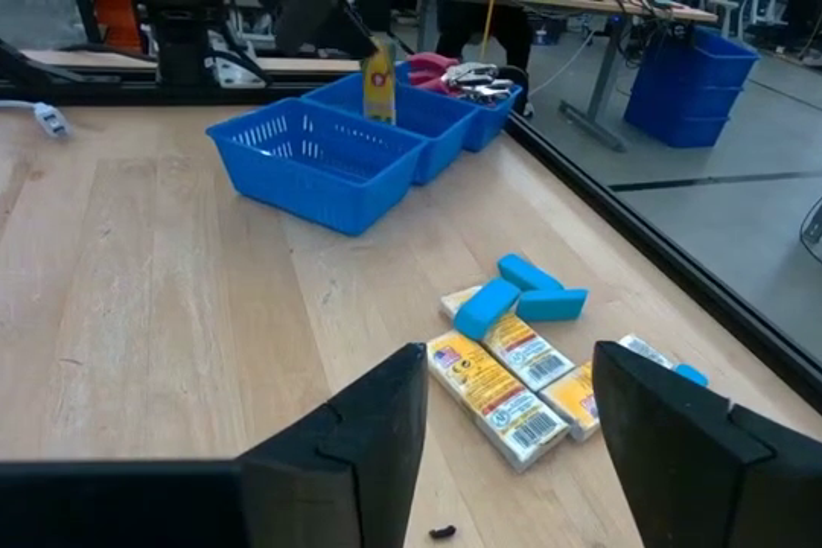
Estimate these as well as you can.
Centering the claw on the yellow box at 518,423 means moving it 0.02m right and 0.11m down.
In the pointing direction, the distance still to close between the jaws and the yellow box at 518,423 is 0.13m.
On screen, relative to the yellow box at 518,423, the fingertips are higher.
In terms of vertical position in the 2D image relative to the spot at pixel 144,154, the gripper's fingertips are further down.
